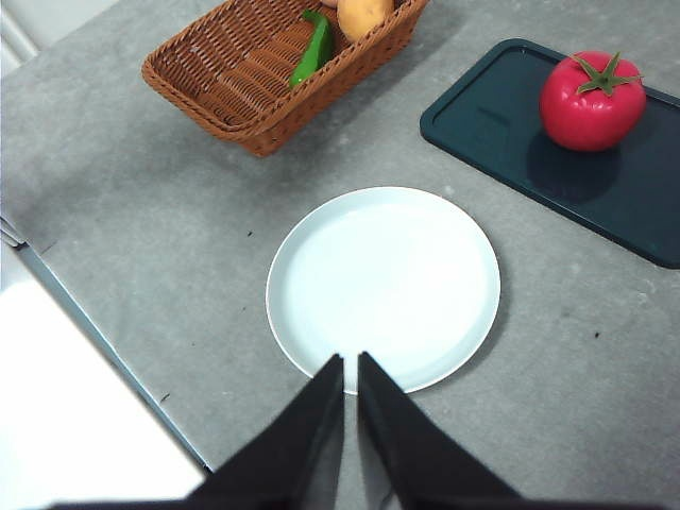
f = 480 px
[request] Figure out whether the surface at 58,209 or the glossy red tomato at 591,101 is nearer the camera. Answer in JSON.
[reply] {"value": "glossy red tomato at 591,101"}
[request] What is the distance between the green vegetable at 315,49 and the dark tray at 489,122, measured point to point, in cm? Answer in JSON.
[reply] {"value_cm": 20.2}
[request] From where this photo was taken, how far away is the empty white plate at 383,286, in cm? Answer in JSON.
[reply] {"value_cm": 39.3}
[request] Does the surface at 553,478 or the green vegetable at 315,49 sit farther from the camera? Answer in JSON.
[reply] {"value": "green vegetable at 315,49"}
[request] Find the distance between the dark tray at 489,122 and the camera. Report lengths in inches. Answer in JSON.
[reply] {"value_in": 18.2}
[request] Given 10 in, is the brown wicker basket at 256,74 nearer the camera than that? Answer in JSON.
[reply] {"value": false}
